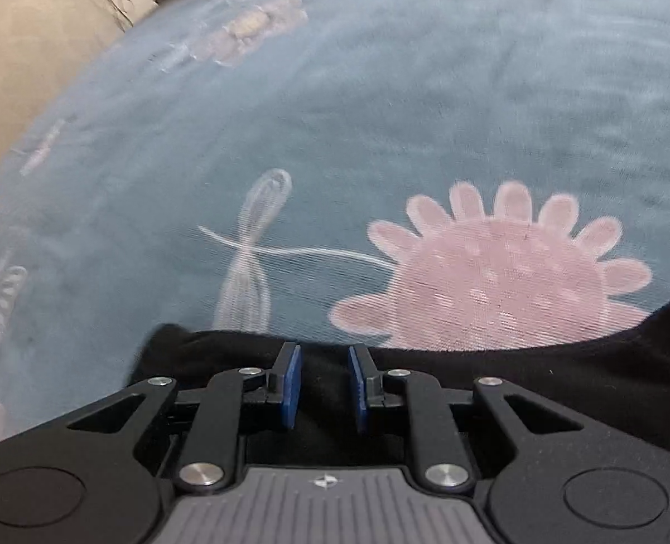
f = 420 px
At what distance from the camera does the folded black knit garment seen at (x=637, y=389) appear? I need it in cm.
Approximately 10.4 centimeters

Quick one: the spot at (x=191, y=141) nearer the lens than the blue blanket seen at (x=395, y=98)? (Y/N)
N

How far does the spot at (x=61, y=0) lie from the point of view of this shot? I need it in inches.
Approximately 44.0 inches

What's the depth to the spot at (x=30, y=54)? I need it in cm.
Approximately 110.9 centimeters

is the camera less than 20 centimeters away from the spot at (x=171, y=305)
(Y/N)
N

